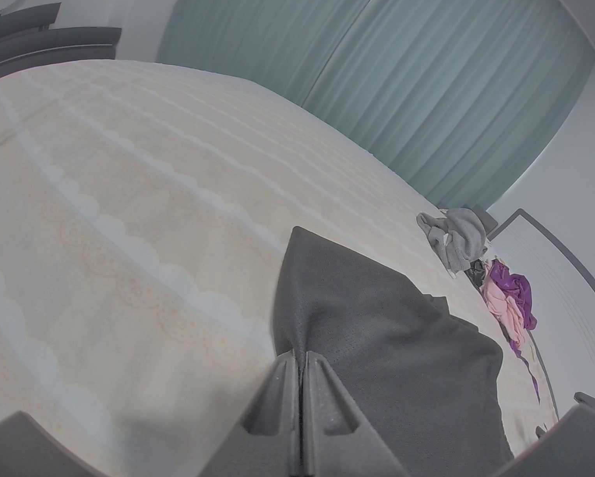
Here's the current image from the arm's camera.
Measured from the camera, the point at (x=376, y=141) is 135.2 cm away.
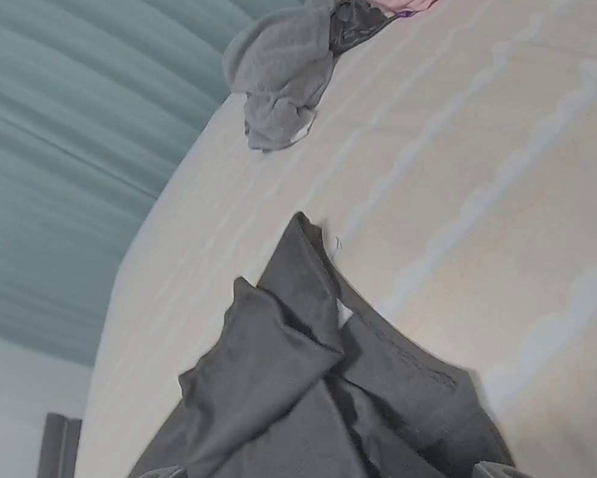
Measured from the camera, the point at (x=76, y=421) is 178.6 cm away.
